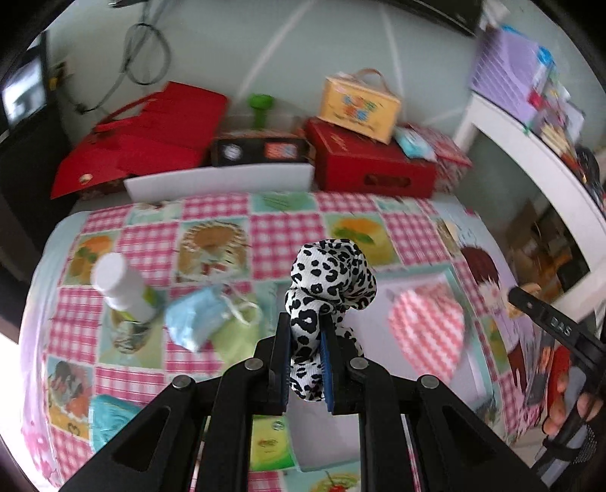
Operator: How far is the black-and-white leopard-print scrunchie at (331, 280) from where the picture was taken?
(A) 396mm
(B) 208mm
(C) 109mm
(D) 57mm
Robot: (C)
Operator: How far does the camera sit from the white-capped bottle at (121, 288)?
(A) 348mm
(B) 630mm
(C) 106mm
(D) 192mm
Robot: (D)
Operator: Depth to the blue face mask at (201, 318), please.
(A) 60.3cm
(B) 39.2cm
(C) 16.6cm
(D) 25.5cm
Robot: (D)
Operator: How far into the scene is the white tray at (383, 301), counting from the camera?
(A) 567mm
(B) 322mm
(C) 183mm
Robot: (B)
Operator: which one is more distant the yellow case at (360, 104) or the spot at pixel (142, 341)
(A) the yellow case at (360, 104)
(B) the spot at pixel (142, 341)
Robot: (A)
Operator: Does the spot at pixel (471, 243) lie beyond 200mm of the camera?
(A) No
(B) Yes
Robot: (B)
